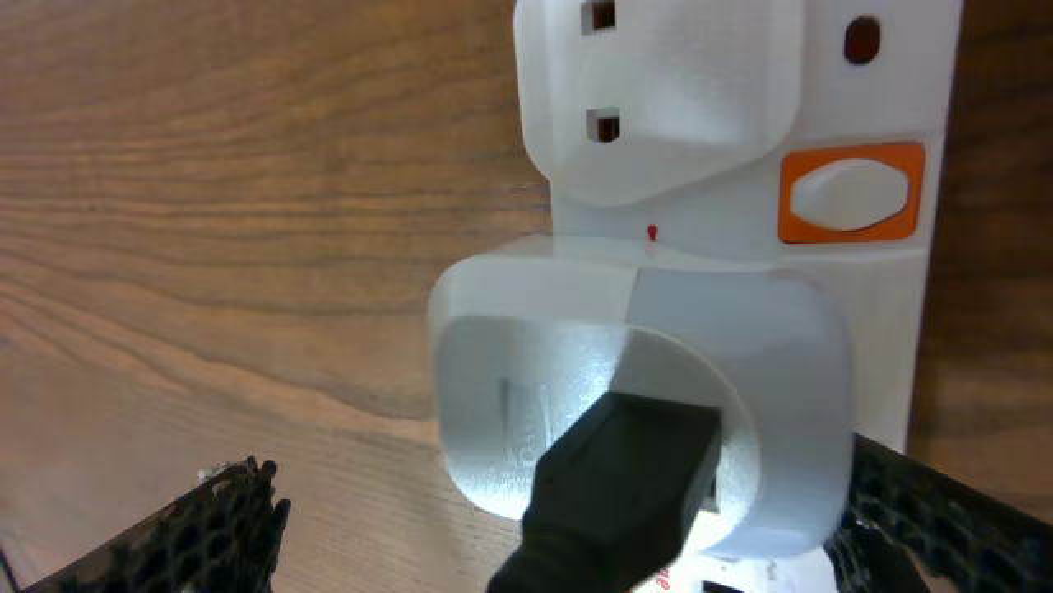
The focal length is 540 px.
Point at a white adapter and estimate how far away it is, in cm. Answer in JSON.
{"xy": [736, 117], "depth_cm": 8.5}
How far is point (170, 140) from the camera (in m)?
0.200
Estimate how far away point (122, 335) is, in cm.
25.6
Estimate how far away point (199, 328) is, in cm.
22.5
